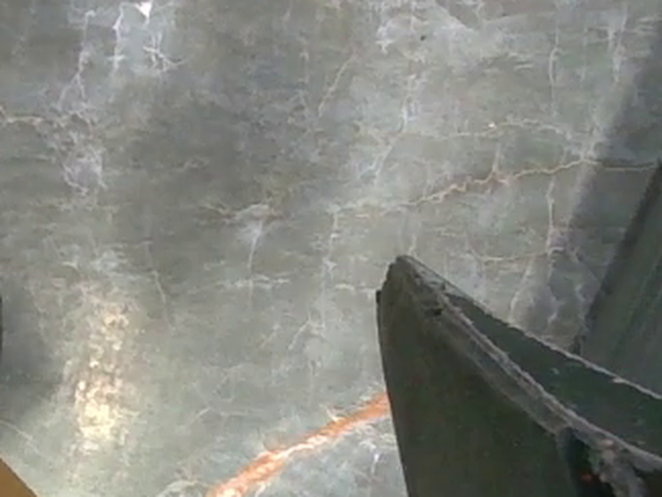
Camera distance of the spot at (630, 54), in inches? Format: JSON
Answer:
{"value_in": 9.2}
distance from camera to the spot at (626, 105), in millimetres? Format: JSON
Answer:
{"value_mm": 237}
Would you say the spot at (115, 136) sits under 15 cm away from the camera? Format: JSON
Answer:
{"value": false}
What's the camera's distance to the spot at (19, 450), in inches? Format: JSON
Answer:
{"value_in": 9.0}
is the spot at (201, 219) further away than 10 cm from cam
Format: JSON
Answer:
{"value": true}
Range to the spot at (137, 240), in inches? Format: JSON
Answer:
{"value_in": 8.5}
